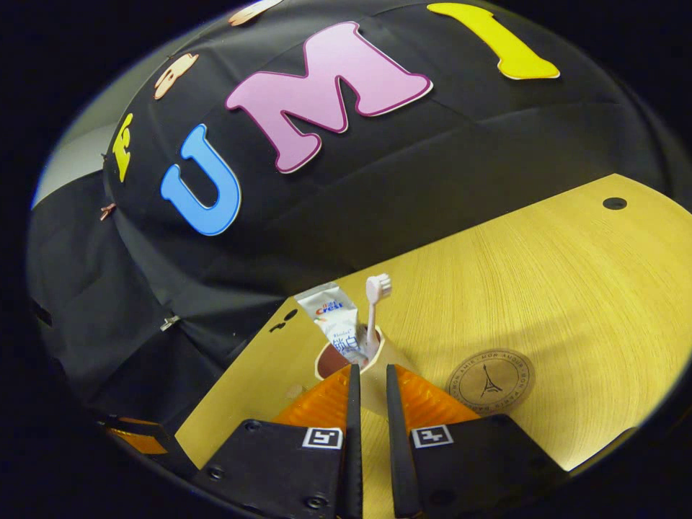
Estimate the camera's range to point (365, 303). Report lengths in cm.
Roughly 42.5 cm
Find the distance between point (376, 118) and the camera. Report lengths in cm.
Roughly 34.2 cm
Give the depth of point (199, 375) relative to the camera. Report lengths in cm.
Roughly 72.8 cm
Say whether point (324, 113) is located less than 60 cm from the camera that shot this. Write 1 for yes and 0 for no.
1
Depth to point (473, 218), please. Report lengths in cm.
Roughly 41.5 cm
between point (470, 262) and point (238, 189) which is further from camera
Point (238, 189)
